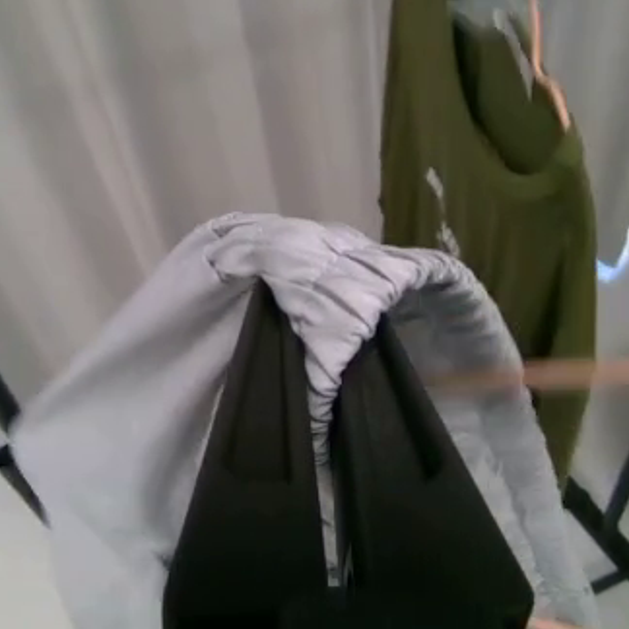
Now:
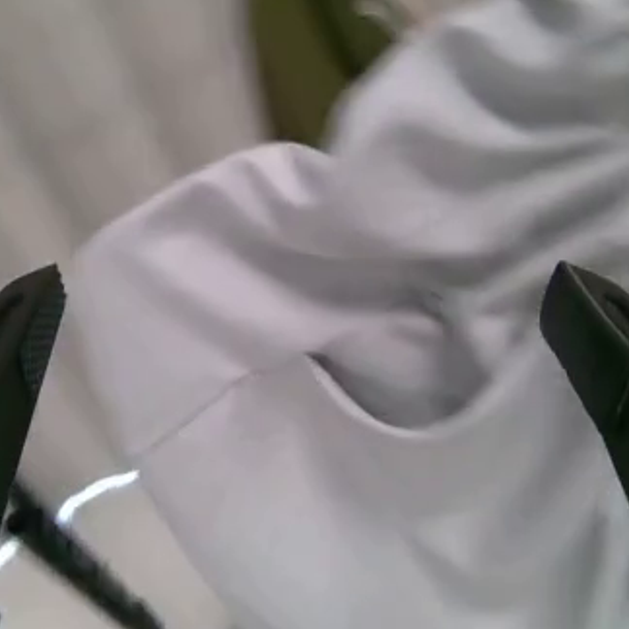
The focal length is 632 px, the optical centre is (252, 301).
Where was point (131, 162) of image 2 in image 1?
[224, 108]
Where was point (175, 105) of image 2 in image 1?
[284, 61]
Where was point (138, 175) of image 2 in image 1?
[228, 123]
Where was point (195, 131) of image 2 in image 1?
[297, 92]
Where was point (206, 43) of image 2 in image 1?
[334, 3]
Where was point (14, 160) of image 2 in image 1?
[109, 78]
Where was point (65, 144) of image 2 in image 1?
[163, 74]
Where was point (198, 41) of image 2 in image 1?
out of view
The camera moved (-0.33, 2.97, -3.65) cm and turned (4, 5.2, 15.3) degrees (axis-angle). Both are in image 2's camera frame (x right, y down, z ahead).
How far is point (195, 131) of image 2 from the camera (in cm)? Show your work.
Same point in image 1: (297, 92)
Lens distortion: small
Without the rotation = (297, 92) rotated by (-4, -5.2, -15.3) degrees = (190, 142)
Shift in y = 142 − 131 = 11 px
Pixels from centre = 142 − 301 = -159 px
Depth = (focal length × move down − pixels from centre × move ahead) / shift = (632 × 2.97 − (-159) × (-3.65)) / 11 = (1877.04 − 580.35) / 11 = 1296.69 / 11 = 117.9 cm
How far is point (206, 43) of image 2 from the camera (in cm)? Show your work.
Same point in image 1: (334, 3)
Lens distortion: small
Without the rotation = (334, 3) rotated by (-4, -5.2, -15.3) degrees = (202, 52)
Shift in y = 52 − 43 = 9 px, too small to triangulate
Estimated depth ≈ 110.7 cm
